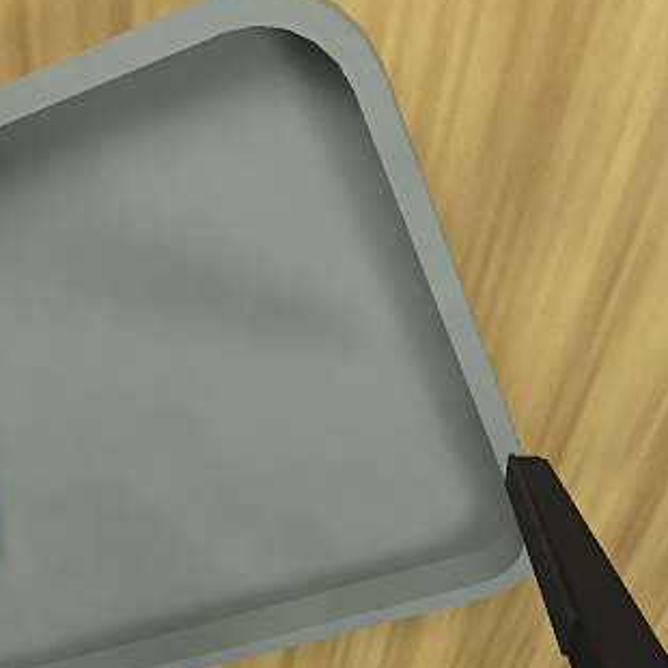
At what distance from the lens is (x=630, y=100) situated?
114mm

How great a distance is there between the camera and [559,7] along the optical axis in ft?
0.349

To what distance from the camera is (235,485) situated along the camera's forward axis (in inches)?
6.54

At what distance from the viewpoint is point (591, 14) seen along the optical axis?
0.107 meters

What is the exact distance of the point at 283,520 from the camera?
172 mm

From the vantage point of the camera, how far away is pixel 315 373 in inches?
5.78

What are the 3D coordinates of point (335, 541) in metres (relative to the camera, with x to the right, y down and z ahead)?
(0.001, 0.054, 0.175)

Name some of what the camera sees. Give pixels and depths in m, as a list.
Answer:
- tray [136,373]: 0.149 m

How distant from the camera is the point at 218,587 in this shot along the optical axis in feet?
0.612

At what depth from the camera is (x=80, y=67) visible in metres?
0.105
